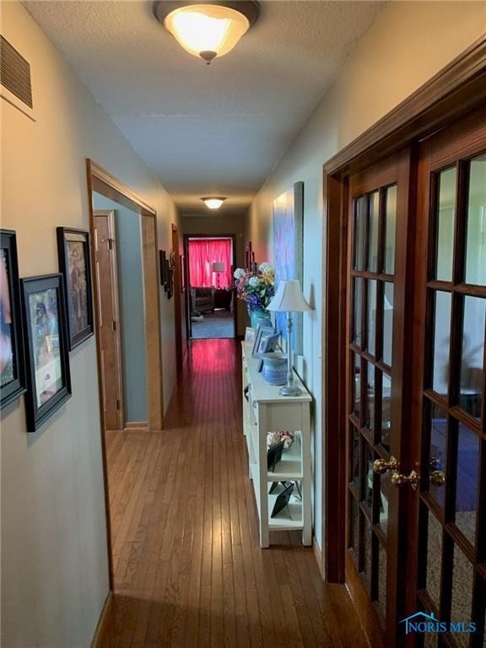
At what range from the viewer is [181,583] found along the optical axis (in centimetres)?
236

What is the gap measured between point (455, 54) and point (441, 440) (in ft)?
3.28

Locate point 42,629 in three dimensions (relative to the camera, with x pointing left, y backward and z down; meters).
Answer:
(0.62, -1.39, 0.94)

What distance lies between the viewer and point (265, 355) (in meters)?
2.95

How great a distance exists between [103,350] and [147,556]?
2.25 meters

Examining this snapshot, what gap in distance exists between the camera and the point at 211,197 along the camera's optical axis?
580cm

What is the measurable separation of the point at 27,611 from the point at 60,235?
1175mm

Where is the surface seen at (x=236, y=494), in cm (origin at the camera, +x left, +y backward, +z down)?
(5, -324, 122)

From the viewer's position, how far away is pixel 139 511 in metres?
3.02

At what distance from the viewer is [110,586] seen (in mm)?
2252

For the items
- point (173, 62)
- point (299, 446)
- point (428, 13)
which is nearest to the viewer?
point (428, 13)

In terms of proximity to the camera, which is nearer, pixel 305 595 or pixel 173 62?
pixel 173 62

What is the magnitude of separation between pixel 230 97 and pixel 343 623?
250cm

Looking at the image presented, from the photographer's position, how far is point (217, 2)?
130cm

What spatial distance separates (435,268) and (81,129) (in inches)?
59.8

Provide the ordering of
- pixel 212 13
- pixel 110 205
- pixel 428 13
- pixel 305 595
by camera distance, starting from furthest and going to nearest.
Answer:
pixel 110 205 > pixel 305 595 > pixel 212 13 > pixel 428 13

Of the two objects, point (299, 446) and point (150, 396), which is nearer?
point (299, 446)

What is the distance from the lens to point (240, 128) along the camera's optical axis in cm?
271

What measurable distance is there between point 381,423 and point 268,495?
1.32 meters

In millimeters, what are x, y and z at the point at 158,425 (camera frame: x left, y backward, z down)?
(837, -4465, 1003)

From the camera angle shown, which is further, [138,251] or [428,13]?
[138,251]

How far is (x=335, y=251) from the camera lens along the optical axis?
83.0 inches

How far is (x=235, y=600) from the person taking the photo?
2.24 meters
